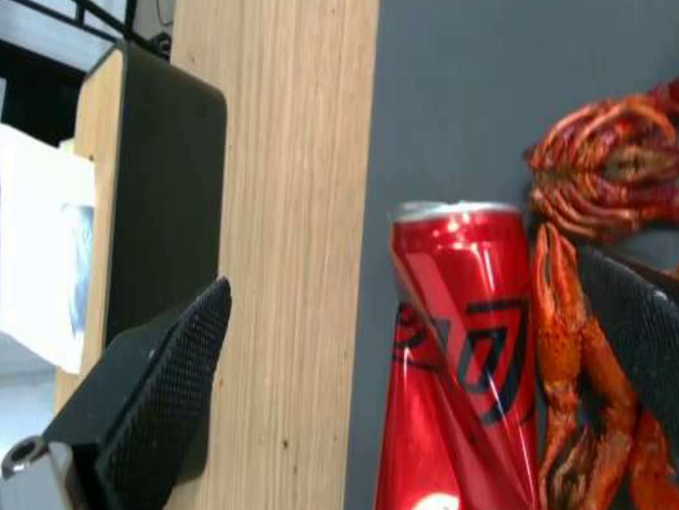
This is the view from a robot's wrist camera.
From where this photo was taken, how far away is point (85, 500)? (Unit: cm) Close to 6.9 centimetres.
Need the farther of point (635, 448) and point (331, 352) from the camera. Point (331, 352) is deeper.
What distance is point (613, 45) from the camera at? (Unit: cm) It's 16.2 centimetres away.
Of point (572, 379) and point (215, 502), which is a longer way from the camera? Point (215, 502) is further.
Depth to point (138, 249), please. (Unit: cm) Depth: 32.7 centimetres.
